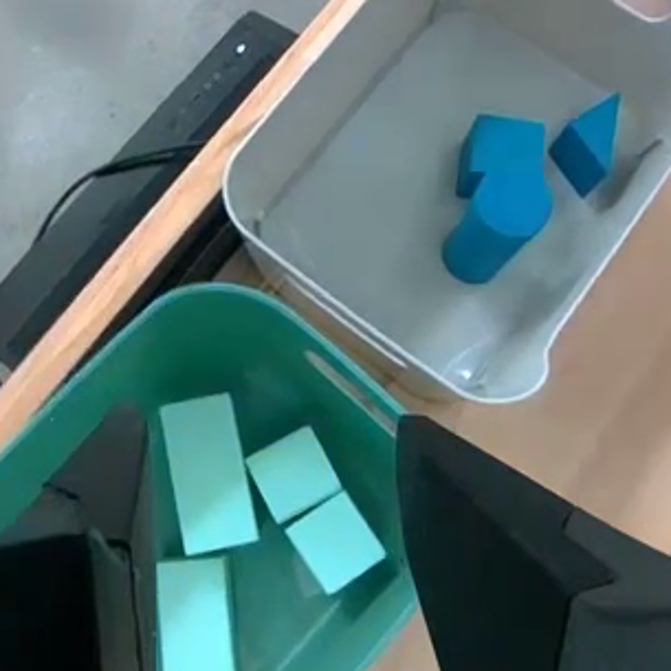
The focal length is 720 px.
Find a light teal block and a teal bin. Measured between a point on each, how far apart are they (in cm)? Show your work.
Light teal block: pixel (210, 489), depth ≈ 28.2 cm
Teal bin: pixel (214, 342), depth ≈ 28.9 cm
Offset across the image ≈ 5.8 cm
Depth offset = 28.9 − 28.2 = 0.7 cm
Total distance = √(offset across the image² + depth offset²) = √(5.8² + 0.7²) = 5.8 cm
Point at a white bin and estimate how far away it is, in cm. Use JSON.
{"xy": [485, 34], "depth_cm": 35.1}
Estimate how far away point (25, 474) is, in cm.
26.1
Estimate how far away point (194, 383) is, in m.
0.31
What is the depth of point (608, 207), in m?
0.33
